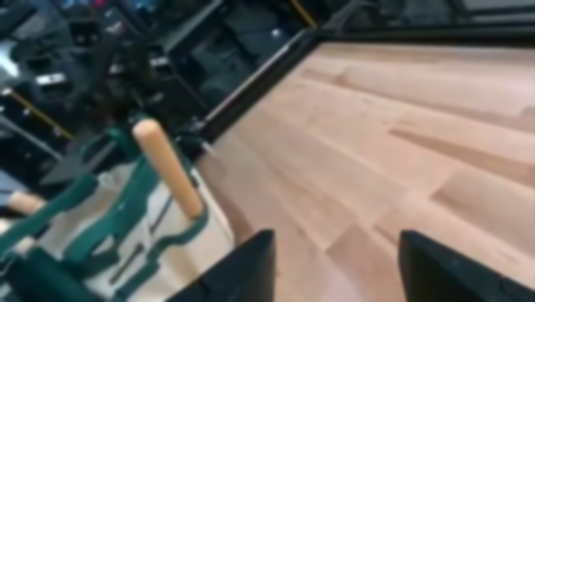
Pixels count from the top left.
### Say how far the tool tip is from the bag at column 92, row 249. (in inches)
Approximately 9.1 in.

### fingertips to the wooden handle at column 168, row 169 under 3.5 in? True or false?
False

